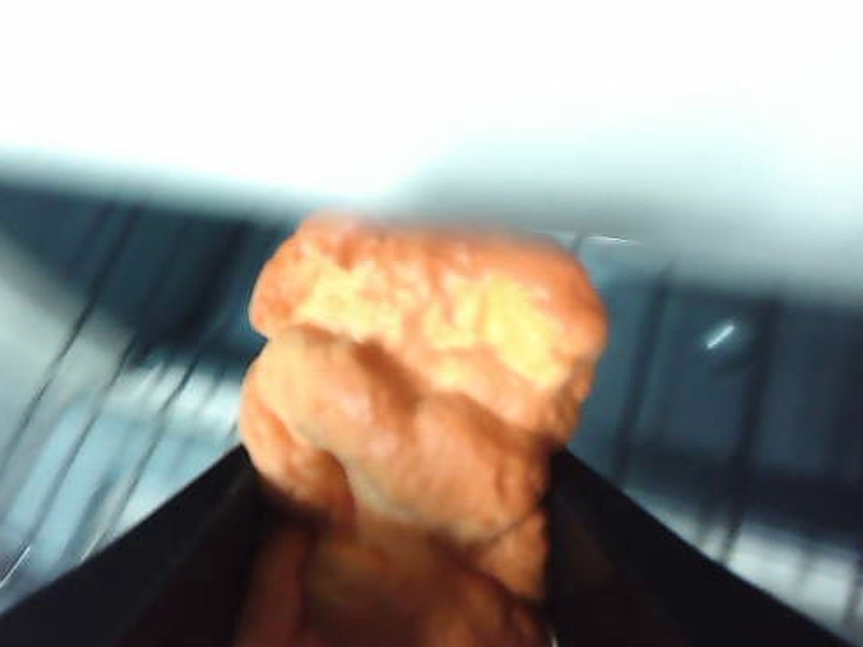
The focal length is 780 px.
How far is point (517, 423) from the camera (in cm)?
9.8
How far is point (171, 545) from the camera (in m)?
0.088
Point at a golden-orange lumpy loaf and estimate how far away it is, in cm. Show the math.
Location: (416, 386)
Opposite edges: (248, 448), (547, 477)
Span in pixels = √((547 - 248)² + (477 - 448)²) = 300 px
True span ≈ 3.9 cm
Depth = focal length × true span / span in pixels = 780 × 3.9 / 300 = 10.1 cm
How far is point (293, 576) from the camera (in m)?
0.099
